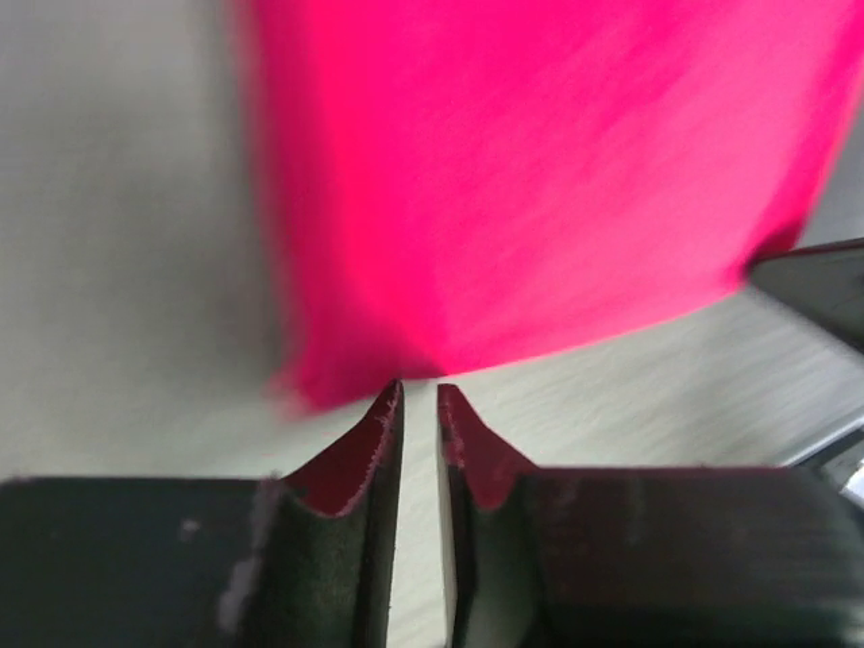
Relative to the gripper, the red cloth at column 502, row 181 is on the right.
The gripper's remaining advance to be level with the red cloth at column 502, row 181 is 32 mm.
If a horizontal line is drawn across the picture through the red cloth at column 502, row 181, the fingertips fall below it.
